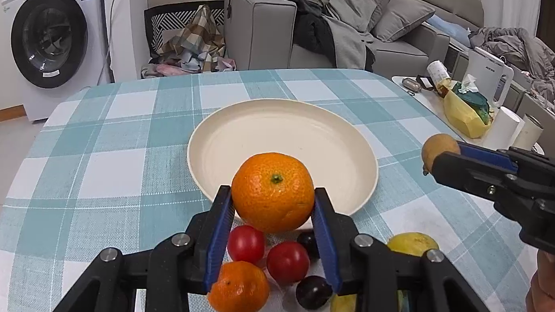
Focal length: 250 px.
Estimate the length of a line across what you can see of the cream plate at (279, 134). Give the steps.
Physical size ≈ 19.8 cm
Edges: (188, 143), (377, 163)
Size in the image = √((377 - 188)² + (163 - 143)²) = 190 px
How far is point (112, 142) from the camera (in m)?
0.26
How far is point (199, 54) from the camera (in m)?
1.31
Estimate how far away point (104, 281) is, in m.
0.05
